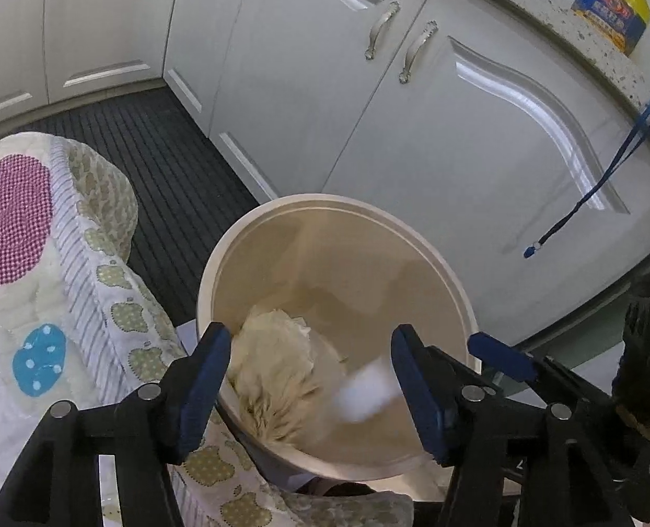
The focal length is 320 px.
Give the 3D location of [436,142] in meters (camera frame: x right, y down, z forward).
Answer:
(0.160, -0.171, 0.415)

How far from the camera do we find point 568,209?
1.030ft

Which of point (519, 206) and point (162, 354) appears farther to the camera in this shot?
point (519, 206)

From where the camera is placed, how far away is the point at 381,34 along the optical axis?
392 mm

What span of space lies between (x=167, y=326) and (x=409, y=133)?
1.378ft

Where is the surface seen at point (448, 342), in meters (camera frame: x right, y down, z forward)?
(0.134, 0.085, 0.324)

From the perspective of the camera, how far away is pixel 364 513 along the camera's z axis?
0.655ft

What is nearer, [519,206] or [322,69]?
[519,206]

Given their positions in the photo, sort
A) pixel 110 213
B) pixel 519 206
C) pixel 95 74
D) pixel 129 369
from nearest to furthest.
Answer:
pixel 129 369 → pixel 110 213 → pixel 519 206 → pixel 95 74

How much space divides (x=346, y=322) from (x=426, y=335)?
0.14 m

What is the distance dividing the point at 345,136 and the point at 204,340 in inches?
19.71

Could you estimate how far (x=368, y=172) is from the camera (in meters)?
0.53

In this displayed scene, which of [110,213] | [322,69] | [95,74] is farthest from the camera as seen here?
[95,74]

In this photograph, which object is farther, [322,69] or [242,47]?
[242,47]

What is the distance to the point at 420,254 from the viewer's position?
1.139 feet

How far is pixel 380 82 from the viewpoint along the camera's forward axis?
0.44 metres

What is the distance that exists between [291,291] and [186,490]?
0.35 meters

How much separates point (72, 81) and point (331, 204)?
1.12 meters

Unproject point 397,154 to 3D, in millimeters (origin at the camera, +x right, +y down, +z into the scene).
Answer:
(114, -169, 472)

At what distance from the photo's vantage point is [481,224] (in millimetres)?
416

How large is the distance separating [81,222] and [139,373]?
0.10m

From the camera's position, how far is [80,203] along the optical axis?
150 mm

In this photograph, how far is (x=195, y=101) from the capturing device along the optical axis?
86.4cm
